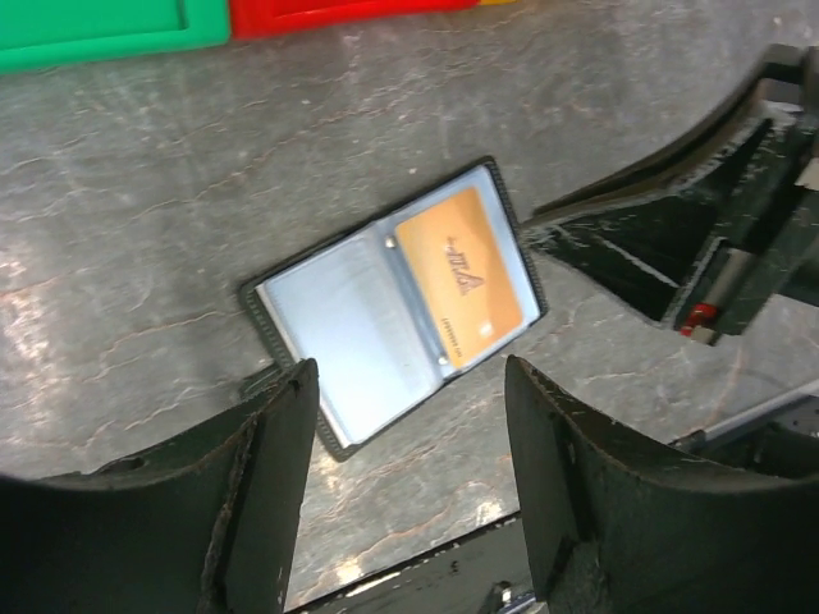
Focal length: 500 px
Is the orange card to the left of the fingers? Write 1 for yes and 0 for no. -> 0
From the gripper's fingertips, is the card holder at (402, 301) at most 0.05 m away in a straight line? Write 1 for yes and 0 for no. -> 0
